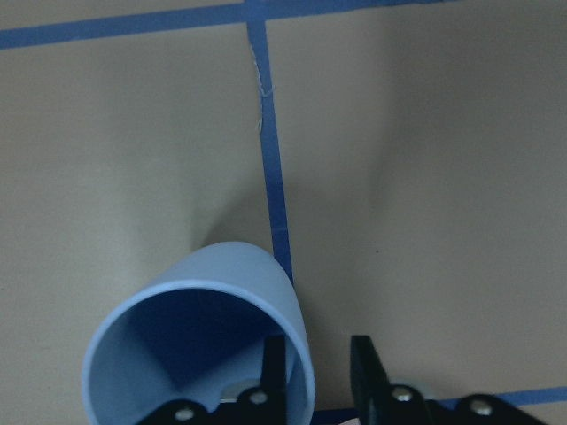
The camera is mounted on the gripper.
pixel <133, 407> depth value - 16 cm
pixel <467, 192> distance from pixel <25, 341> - 28 cm
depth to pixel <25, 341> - 25 cm
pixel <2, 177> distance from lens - 23 cm
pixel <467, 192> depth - 23 cm
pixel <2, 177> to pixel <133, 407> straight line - 16 cm
